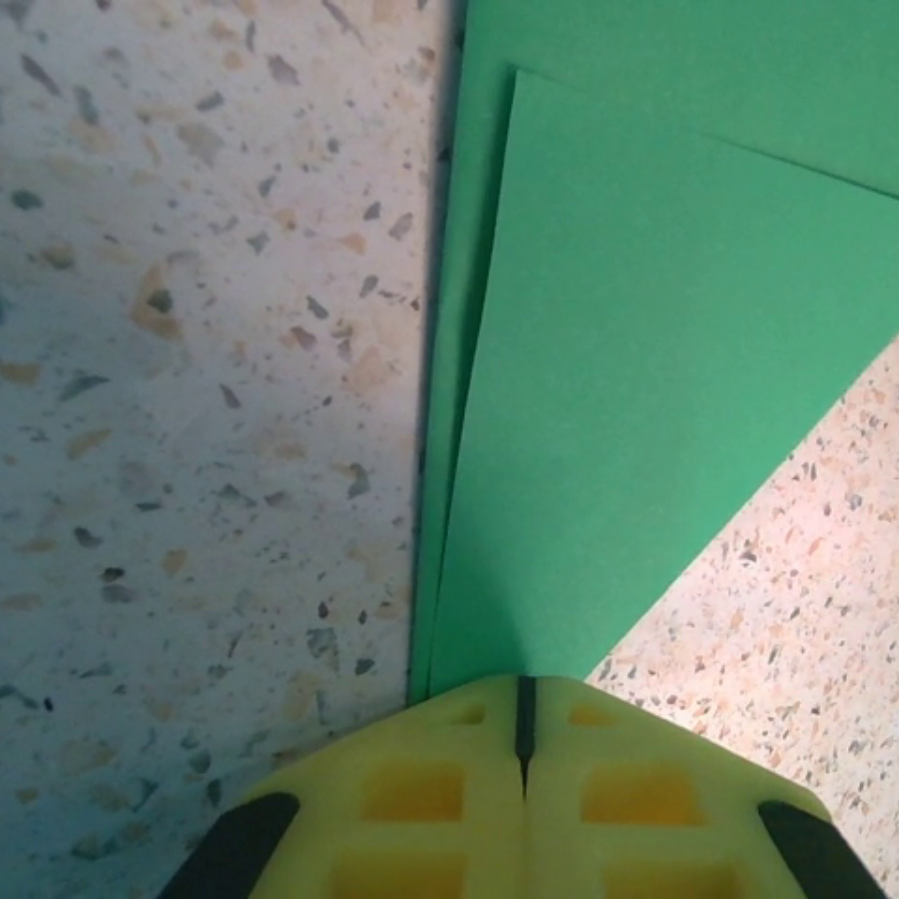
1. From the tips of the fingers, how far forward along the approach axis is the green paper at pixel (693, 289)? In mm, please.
27 mm in the pointing direction.
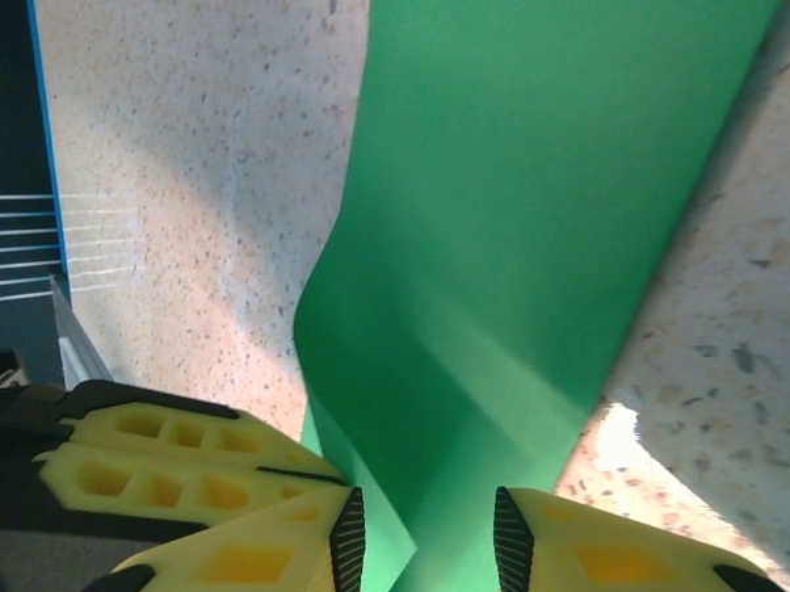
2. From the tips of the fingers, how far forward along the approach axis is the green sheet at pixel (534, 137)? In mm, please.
44 mm in the pointing direction.
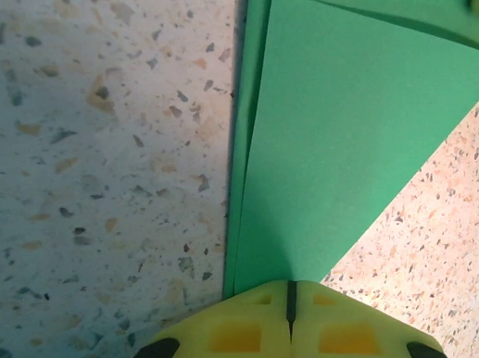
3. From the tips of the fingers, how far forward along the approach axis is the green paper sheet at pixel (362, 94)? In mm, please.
22 mm in the pointing direction.
